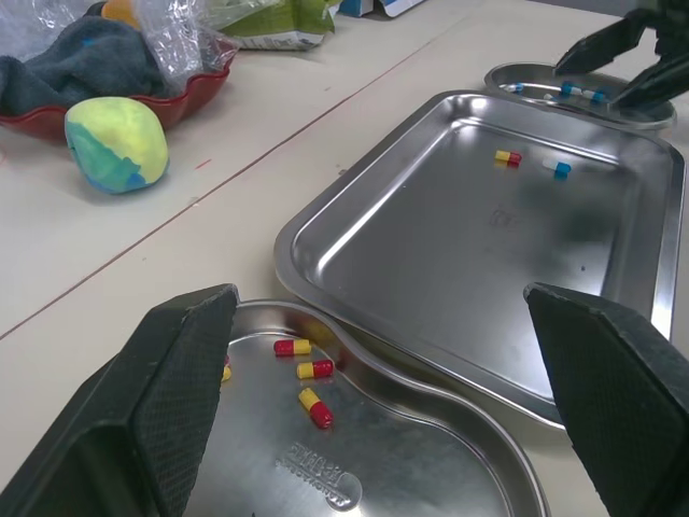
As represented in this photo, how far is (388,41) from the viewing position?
0.567 m

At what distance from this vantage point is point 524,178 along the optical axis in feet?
1.116

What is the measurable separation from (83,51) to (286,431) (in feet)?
1.114

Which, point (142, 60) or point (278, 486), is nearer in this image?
point (278, 486)

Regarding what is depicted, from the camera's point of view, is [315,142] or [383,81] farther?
[383,81]

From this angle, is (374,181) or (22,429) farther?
(374,181)

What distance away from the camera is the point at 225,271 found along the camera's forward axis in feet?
0.845

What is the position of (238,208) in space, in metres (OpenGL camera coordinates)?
(-0.078, 0.038, -0.304)

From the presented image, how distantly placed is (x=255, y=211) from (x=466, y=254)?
14.9 centimetres

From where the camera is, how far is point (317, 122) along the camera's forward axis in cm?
40.0

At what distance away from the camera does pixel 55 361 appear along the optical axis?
0.212 metres

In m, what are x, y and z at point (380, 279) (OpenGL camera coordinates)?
(0.021, -0.011, -0.261)

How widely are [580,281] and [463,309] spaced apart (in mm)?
80

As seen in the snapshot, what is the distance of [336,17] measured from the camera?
643 millimetres

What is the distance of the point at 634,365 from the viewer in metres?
0.064

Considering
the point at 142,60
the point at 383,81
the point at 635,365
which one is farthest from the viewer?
the point at 383,81

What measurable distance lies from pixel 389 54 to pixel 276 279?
0.404 meters

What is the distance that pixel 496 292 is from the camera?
253mm

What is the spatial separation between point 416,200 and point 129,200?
21.3cm

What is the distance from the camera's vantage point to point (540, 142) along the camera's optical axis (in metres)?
0.382

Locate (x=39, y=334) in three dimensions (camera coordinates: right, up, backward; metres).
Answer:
(-0.166, -0.039, -0.225)

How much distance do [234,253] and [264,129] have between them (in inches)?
6.58

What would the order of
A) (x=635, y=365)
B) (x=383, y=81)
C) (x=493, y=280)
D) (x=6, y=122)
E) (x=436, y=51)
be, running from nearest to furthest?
(x=635, y=365) < (x=493, y=280) < (x=6, y=122) < (x=383, y=81) < (x=436, y=51)
